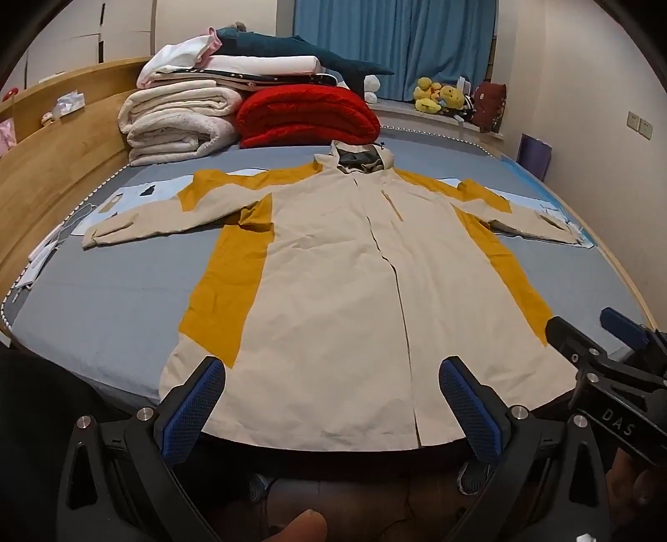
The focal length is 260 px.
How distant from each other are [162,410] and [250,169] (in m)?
0.793

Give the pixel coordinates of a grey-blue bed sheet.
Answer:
(104,300)

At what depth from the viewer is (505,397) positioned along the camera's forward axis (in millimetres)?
242

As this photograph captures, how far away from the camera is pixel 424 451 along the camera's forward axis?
0.692 ft

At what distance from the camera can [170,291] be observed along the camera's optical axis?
359 mm

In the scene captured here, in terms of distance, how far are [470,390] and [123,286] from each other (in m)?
0.519

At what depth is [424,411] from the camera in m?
0.235

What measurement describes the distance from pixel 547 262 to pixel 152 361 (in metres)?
0.821

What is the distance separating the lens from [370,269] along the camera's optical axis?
0.378m

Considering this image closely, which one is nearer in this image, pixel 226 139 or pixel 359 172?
pixel 359 172

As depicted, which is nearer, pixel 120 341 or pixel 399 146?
pixel 120 341

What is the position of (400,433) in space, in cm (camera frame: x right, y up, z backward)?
(7.0, -15.3, -22.1)

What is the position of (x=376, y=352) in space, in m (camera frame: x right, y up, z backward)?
(0.052, -0.080, -0.283)

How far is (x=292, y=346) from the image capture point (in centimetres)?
28.3

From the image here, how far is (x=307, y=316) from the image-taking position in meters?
0.315

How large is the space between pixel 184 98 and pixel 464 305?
1182 mm

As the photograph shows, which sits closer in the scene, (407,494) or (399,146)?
(407,494)

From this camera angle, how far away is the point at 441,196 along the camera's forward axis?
0.619 m
